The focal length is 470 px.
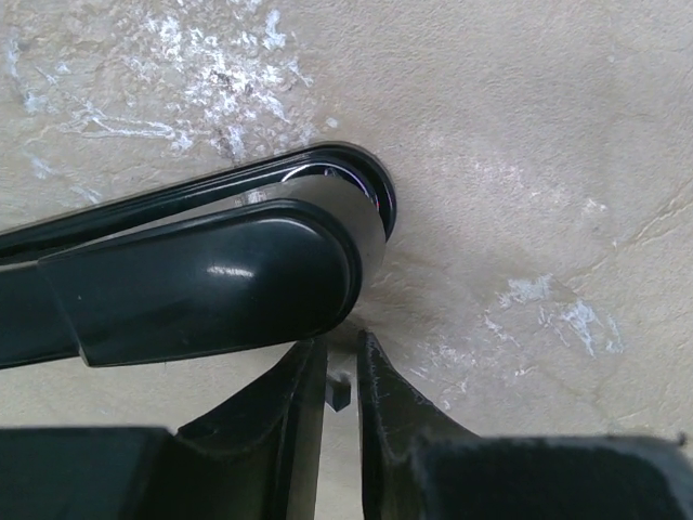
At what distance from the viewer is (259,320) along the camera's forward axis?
3.35 inches

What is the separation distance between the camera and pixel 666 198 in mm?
133

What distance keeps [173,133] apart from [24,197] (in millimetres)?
51

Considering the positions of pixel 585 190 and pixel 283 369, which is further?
pixel 585 190

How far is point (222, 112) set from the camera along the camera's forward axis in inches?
5.24

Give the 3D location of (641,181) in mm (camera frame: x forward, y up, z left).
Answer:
(132, 23, -87)

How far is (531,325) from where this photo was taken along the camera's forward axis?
14.7cm

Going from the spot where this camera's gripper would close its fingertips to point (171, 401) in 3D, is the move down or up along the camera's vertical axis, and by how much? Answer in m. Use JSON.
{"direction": "down", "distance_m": 0.023}

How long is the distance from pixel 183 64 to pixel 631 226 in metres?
0.138

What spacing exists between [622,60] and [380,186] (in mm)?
74

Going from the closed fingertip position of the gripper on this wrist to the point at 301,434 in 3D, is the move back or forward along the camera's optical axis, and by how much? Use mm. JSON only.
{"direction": "back", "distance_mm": 62}

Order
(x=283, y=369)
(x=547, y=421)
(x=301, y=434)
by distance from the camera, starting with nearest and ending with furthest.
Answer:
1. (x=301, y=434)
2. (x=283, y=369)
3. (x=547, y=421)

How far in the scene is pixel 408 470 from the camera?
0.038m

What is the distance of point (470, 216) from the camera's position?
0.453 feet

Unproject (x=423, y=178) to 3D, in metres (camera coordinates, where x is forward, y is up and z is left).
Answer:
(0.136, 0.024, -0.023)

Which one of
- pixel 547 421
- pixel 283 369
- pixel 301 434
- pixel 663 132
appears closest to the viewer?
pixel 301 434

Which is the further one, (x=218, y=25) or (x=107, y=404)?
(x=107, y=404)

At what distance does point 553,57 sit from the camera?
0.407 feet

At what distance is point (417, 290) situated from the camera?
14.6 cm

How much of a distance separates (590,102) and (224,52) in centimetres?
10.2

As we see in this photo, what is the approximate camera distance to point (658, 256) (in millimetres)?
138

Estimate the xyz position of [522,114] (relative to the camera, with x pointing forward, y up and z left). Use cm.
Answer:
(12.9, 4.1, -5.0)

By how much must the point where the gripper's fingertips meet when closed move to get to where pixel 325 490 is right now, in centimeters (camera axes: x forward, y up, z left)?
(2.3, -6.0, 0.6)

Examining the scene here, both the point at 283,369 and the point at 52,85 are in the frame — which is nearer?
the point at 283,369

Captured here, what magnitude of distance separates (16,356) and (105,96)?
73 mm

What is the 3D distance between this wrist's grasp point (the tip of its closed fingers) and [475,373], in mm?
47

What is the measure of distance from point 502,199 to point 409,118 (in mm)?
36
